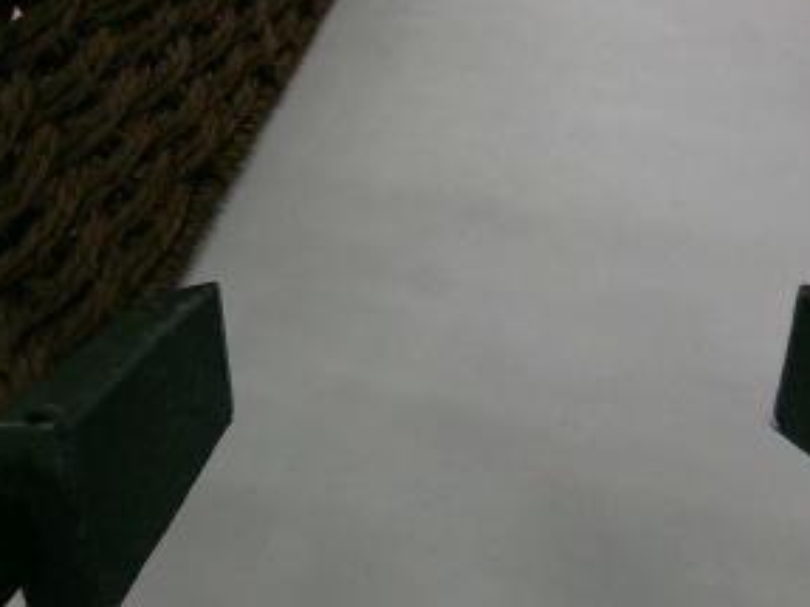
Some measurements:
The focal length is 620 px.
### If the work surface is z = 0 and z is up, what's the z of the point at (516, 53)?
0.0 cm

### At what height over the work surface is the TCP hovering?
4.5 cm

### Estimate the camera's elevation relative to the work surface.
13.8 cm

